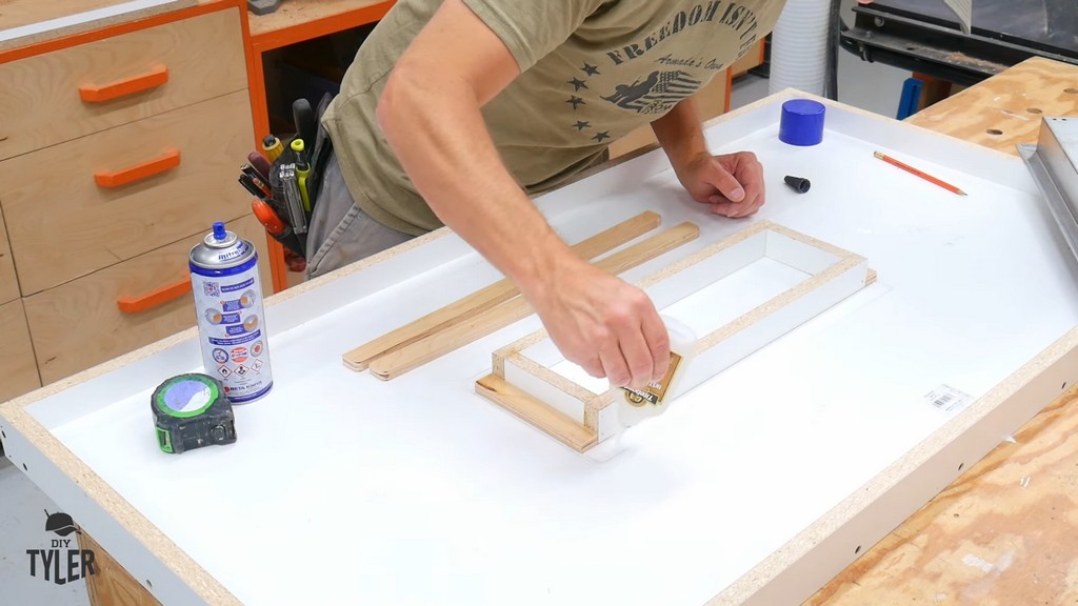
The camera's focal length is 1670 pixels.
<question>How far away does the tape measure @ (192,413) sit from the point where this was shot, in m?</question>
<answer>1.543 m</answer>
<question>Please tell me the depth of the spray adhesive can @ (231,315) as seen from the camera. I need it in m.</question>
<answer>1.562 m</answer>
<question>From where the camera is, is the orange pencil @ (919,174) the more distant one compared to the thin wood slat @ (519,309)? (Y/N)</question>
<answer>Y</answer>
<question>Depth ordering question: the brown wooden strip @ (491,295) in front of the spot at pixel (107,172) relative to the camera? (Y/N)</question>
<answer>Y</answer>
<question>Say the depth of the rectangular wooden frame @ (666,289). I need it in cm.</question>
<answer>180.5 cm</answer>
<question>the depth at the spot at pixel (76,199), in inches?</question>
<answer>100.4 in</answer>
